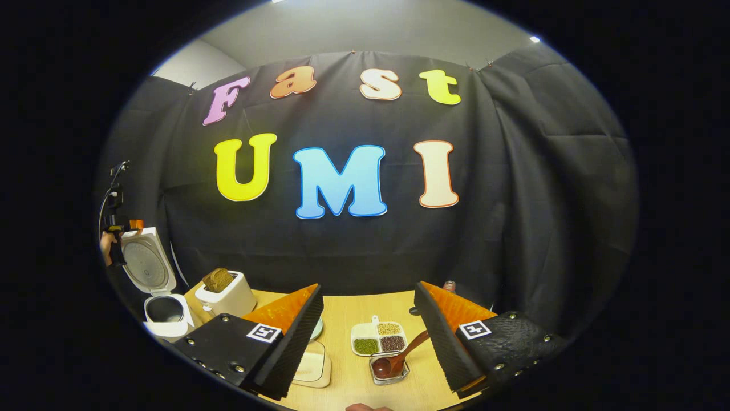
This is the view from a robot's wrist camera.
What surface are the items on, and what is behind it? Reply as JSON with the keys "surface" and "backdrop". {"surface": "light wooden table", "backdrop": "black cloth"}
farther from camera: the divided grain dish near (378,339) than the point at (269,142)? No
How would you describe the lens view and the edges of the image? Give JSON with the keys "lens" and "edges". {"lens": "wide fisheye", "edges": "black around a rounded view"}
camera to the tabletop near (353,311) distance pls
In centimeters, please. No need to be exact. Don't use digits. Fifty-three centimetres
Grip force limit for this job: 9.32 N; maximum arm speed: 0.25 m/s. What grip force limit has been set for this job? The grip force limit is 9.32 N.
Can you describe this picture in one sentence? A fisheye view shows two dark gripper jaws with orange inner parts over a light wooden table holding kitchen items, with colourful letters reading "Fast UMI" on a black cloth behind.
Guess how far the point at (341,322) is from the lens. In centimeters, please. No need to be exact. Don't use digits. Forty-seven centimetres
